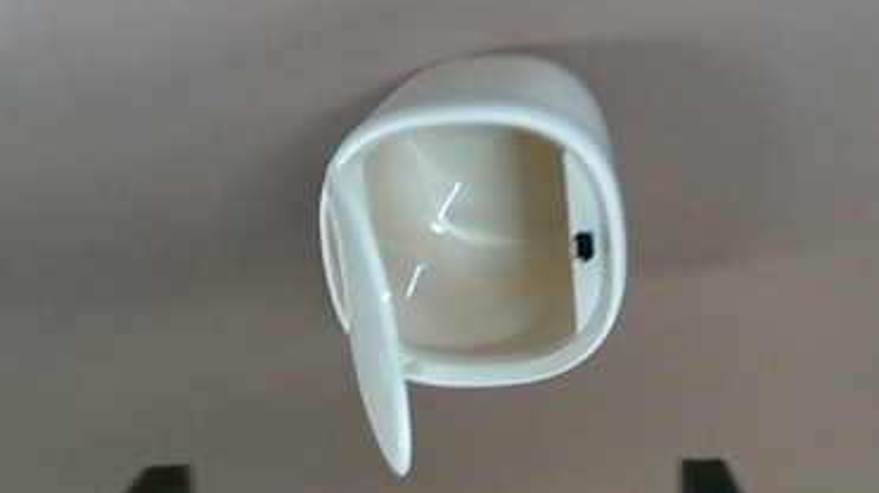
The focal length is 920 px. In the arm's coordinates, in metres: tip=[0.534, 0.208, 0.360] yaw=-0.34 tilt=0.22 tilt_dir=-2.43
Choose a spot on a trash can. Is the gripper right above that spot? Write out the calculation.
Trash can: pixel (486, 238)
Going straight down, the gripper lands at: (544, 93)
Offset right in the image ≈ -0.038 m
Offset up in the image ≈ -0.103 m
Image right, in the arm's axes = (cos(yaw), sin(yaw)) = (cos(-0.34), sin(-0.34)) = (0.943, -0.333)
Image up, in the arm's axes = (-sin(yaw), cos(yaw)) = (0.333, 0.943)
Move = offset right × image right + offset up × image up = -0.038 × (0.943, -0.333) + (-0.103) × (0.333, 0.943) = (-0.070, -0.084) m
Goal = tip + move = (0.534, 0.208) + (-0.070, -0.084) = (0.464, 0.124) m
Distance to move = √((-0.070)² + (-0.084)²) = 0.109 m
Lined up (within 0.02 m)? 0.109 ≥ 0.02, so no
